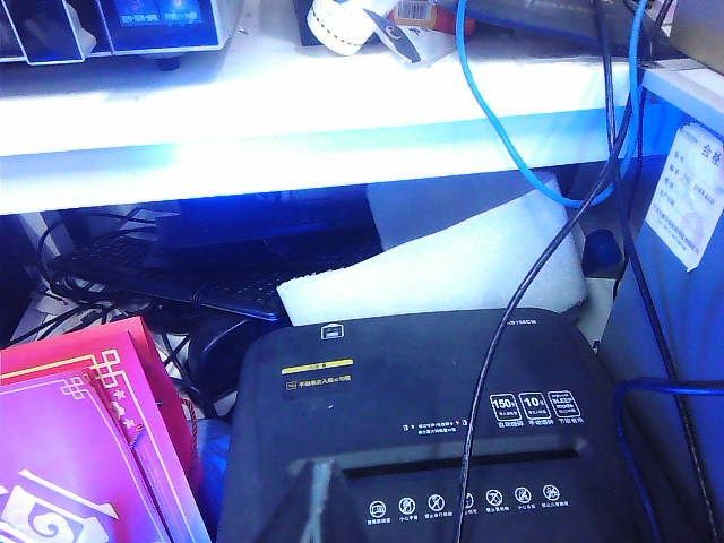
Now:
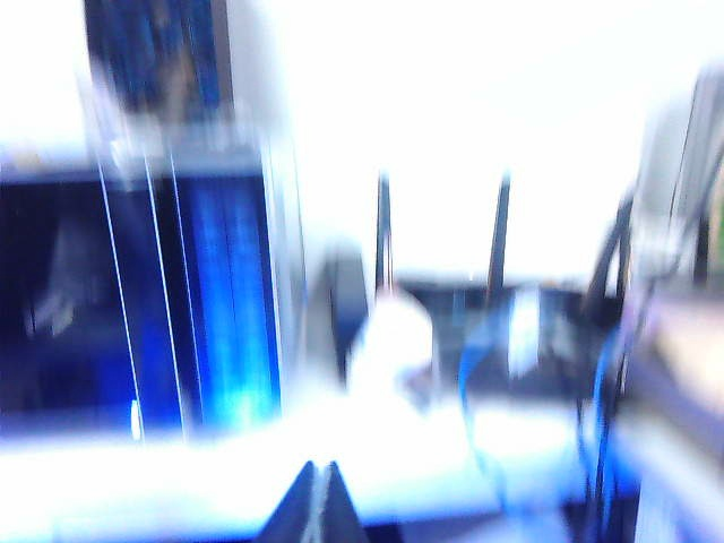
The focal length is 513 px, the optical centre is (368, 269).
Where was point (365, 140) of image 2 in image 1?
out of view
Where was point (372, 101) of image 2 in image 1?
out of view
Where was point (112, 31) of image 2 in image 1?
out of view
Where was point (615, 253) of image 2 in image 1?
out of view
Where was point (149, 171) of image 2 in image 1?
out of view
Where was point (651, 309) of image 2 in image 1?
out of view
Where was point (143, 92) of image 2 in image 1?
out of view
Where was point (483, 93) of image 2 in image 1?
out of view
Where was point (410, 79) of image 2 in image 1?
out of view
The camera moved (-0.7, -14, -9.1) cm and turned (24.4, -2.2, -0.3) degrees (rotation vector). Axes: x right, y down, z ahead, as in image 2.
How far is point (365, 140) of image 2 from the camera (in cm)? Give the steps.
In image 1: out of view, so can't triangulate
Depth ~ 85.8 cm
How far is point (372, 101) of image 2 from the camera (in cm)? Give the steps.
In image 1: out of view, so can't triangulate
Depth ~ 84.3 cm
